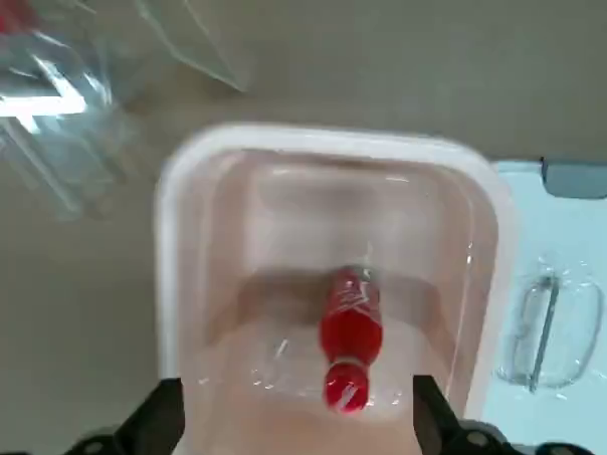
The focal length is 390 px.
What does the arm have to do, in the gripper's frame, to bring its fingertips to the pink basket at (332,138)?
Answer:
right: 1.4 cm, then up: 10.9 cm, then forward: 9.8 cm
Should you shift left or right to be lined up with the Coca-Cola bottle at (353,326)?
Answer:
right
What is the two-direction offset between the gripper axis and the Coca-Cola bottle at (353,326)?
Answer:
right: 3.1 cm, then down: 2.4 cm
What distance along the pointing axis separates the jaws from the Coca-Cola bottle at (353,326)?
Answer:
roughly 13.3 cm
